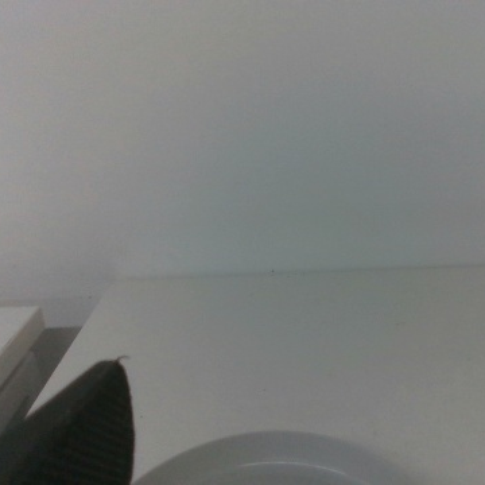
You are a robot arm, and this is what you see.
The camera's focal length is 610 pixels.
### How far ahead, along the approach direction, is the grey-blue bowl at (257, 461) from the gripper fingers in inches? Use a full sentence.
In the gripper's forward direction, the gap from the tips to the grey-blue bowl at (257, 461) measures 8.1 inches.

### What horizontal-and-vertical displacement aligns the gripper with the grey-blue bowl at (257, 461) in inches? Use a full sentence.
The alignment correction needed for the grey-blue bowl at (257, 461) in the gripper frame is 1.2 inches left and 7.8 inches down.

